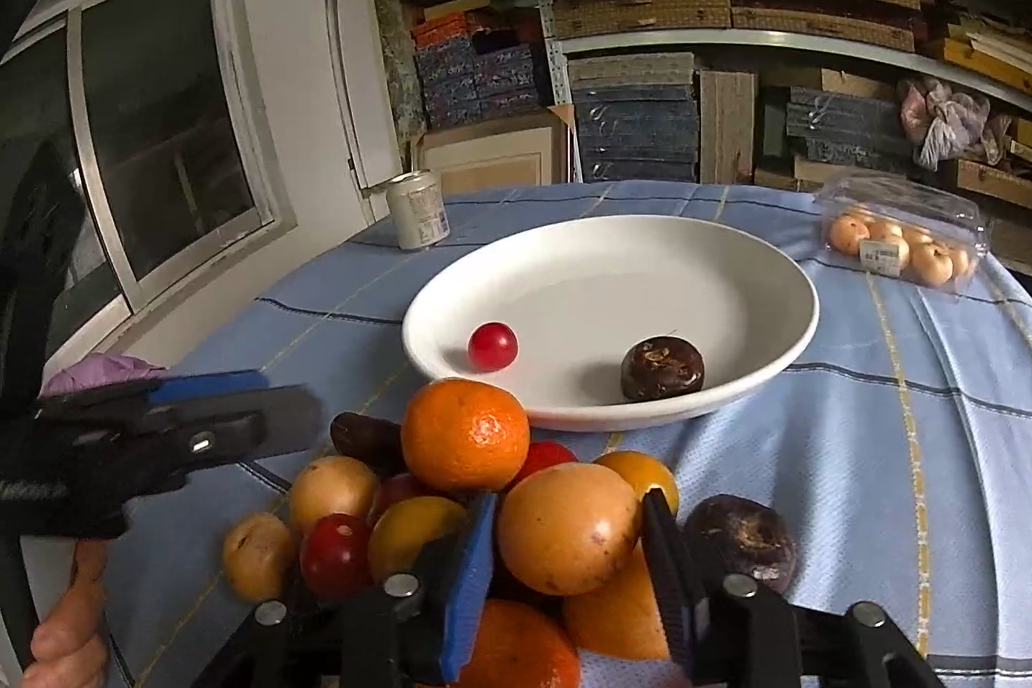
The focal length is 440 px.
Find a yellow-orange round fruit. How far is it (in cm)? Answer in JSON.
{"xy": [568, 528], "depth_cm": 10.3}
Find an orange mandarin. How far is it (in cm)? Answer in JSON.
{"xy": [465, 435], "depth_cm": 13.9}
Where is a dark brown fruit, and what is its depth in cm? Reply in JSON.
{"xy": [662, 366], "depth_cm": 19.5}
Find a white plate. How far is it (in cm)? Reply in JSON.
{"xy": [791, 265], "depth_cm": 25.6}
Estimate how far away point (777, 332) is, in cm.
22.8
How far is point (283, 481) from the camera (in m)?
0.21
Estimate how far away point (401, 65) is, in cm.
125.6
